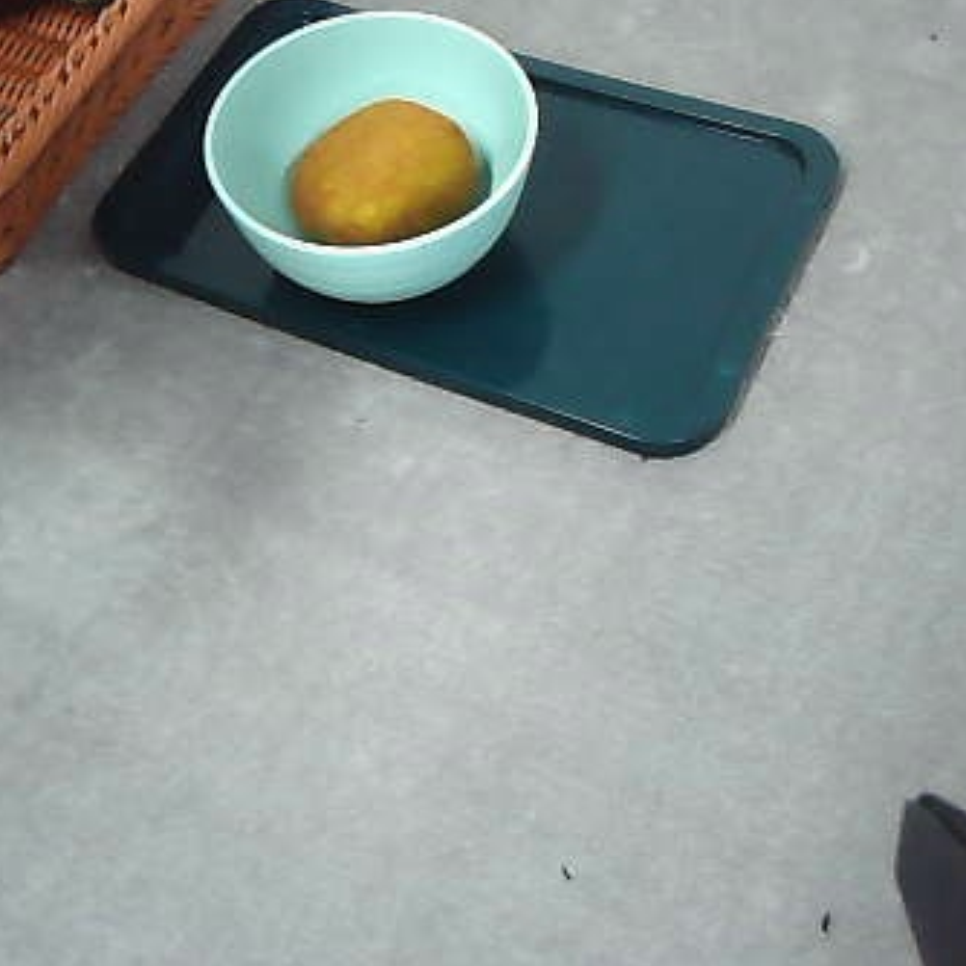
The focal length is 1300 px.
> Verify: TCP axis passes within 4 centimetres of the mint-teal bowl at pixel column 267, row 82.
Nope
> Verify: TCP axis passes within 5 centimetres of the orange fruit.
Yep
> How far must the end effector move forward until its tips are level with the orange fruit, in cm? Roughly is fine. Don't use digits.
Thirty-eight centimetres
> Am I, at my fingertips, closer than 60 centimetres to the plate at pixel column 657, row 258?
Yep
